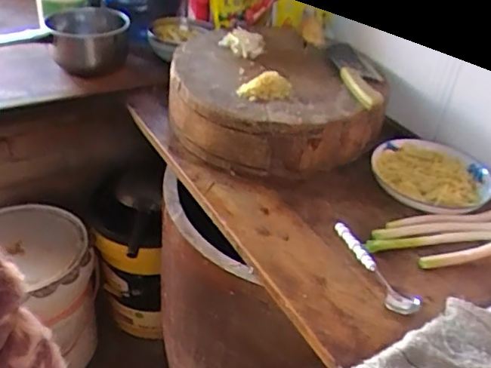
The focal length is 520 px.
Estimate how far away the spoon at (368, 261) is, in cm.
68.4
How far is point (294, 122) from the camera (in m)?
0.902
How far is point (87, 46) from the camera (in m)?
1.004
